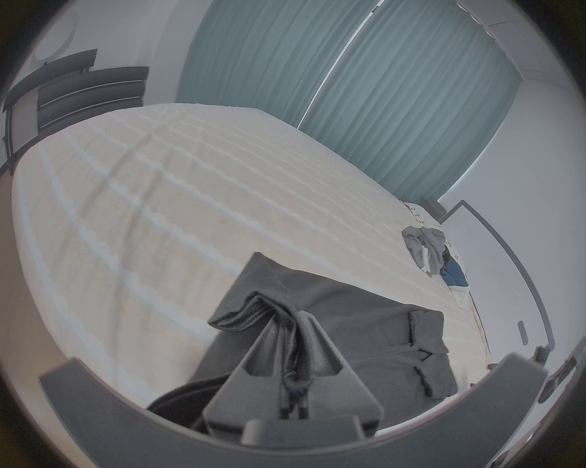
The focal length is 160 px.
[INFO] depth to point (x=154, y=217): 15.8 centimetres
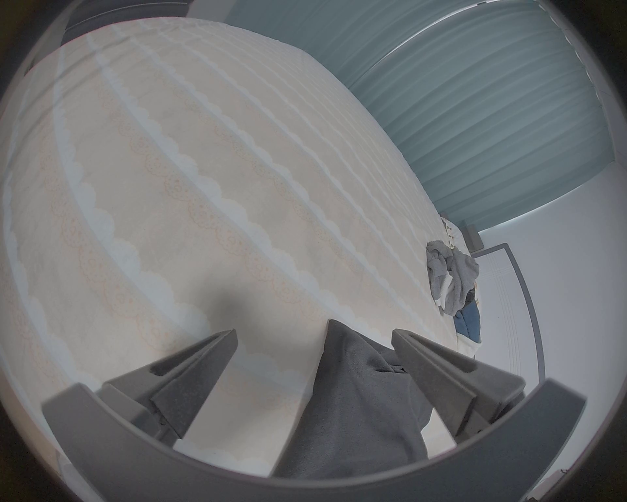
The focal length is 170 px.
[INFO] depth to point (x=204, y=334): 8.7 centimetres
